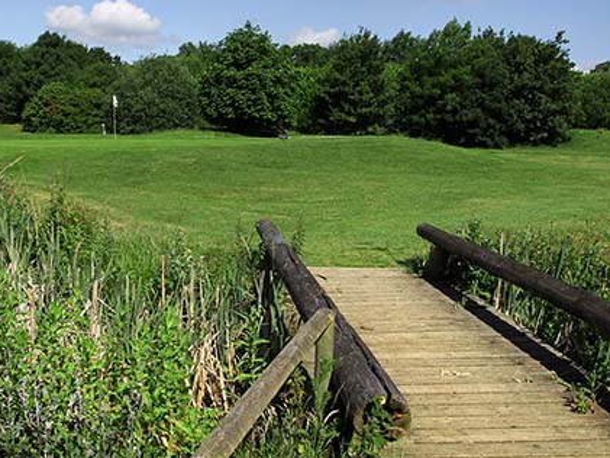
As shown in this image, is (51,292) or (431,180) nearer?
(51,292)

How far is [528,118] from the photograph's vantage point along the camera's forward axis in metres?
44.7

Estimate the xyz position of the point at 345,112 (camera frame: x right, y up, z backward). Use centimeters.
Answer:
(315, 906, -5918)

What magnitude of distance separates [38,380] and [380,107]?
5634 centimetres

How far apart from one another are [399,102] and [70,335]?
54146mm

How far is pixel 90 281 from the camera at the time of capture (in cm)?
679

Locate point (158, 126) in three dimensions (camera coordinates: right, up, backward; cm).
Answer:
(-1219, 852, -6352)

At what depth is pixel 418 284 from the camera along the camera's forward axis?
931 cm

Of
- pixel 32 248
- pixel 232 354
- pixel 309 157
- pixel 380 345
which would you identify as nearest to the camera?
pixel 232 354

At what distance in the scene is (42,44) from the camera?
74150 mm

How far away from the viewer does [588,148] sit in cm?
4386

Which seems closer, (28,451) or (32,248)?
(28,451)

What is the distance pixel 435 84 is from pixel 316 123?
12.7 meters

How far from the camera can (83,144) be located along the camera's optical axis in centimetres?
3139

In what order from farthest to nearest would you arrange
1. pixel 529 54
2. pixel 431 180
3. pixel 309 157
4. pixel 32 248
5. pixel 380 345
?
pixel 529 54 → pixel 309 157 → pixel 431 180 → pixel 32 248 → pixel 380 345

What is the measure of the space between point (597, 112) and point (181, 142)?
41.4 m

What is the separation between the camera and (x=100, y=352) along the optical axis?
4.51m

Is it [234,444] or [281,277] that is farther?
[281,277]

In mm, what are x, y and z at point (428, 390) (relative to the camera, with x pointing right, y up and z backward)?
(910, -1193, -5655)

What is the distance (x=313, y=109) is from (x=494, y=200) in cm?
4533

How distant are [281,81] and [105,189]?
45301 millimetres

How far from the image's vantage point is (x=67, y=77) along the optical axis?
71.4 metres

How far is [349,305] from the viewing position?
26.6ft
